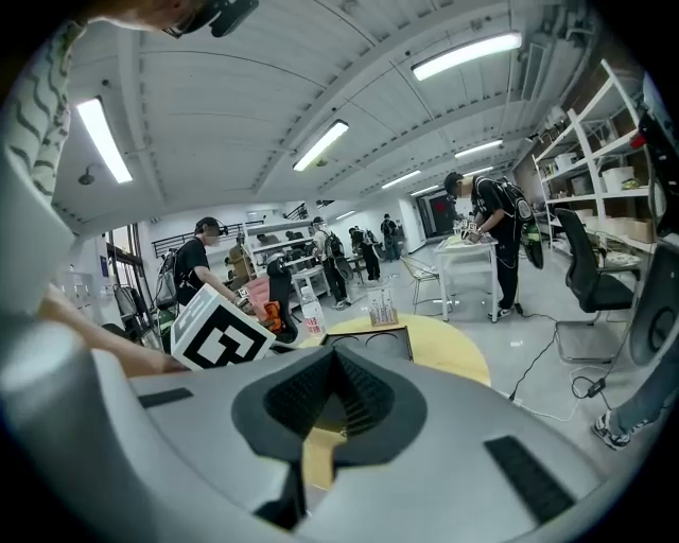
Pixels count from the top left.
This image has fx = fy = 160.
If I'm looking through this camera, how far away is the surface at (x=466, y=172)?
3.94m.
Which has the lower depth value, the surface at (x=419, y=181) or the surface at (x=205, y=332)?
The surface at (x=205, y=332).
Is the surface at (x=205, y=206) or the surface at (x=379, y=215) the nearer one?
The surface at (x=205, y=206).
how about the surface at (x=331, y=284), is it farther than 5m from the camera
No.
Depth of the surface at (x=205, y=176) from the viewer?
2.07m.
